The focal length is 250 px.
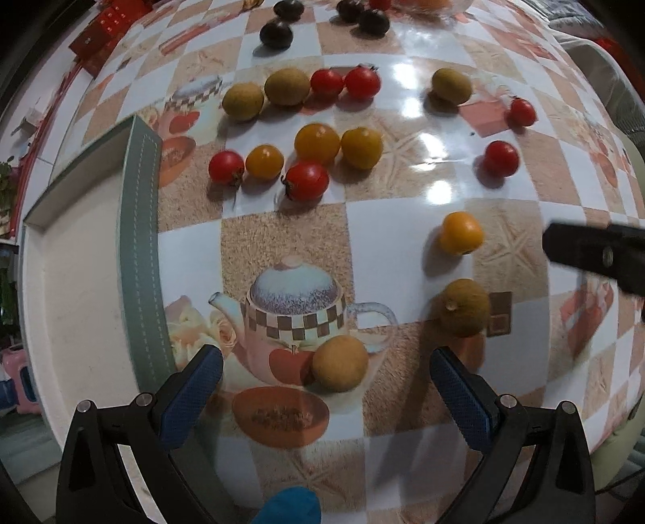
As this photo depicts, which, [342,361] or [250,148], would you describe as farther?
[250,148]

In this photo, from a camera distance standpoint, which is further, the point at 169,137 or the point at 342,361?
the point at 169,137

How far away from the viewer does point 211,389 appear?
0.096 m

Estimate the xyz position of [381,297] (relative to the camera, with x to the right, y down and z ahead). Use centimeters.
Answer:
(2.8, 1.1, 11.9)

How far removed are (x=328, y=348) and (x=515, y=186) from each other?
0.151 metres

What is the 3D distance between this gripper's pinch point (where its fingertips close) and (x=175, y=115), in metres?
0.191

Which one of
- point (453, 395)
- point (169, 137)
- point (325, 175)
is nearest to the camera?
point (453, 395)

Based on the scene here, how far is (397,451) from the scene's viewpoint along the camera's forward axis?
0.113m

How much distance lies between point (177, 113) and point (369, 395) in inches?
8.97

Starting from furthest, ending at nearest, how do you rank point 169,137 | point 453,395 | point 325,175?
point 169,137 → point 325,175 → point 453,395

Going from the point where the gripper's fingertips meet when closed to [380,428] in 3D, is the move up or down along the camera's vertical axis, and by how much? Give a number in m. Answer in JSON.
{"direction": "down", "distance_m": 0.048}

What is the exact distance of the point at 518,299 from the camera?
114 mm

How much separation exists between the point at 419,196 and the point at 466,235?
0.035m

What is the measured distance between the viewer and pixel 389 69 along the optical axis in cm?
12.7

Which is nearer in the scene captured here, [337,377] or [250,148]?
[337,377]

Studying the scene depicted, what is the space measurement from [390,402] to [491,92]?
0.768 ft

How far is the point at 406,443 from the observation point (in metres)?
0.113

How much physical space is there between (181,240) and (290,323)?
8.0cm

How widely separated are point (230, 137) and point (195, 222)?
57mm

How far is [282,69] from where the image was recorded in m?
0.108

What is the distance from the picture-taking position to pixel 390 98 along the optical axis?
12.5 cm

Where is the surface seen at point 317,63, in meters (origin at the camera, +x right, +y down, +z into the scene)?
(-0.005, -0.151, 0.130)

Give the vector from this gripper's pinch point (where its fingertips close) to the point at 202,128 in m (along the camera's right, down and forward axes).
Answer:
(-0.081, -0.133, 0.000)

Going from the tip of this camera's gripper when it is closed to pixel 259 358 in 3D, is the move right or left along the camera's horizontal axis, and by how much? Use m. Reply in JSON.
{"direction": "left", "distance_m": 0.033}

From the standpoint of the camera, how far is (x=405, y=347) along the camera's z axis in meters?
0.117

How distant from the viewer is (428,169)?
0.121m

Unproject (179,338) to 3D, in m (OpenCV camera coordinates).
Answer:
(-0.084, 0.036, 0.122)
